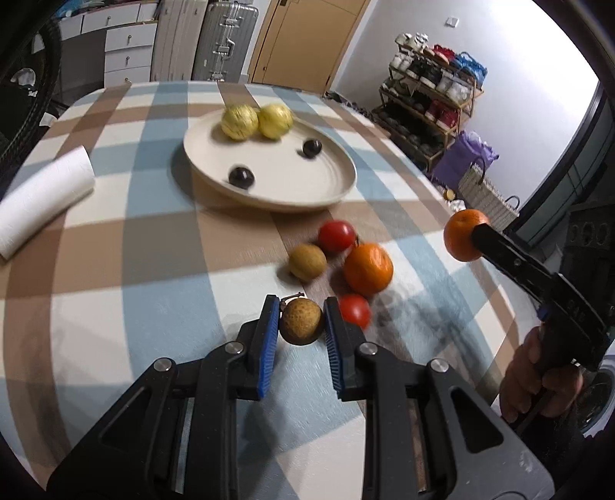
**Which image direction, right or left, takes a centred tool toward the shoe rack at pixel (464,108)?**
Right

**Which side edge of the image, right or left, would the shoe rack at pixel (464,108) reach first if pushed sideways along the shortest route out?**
Right

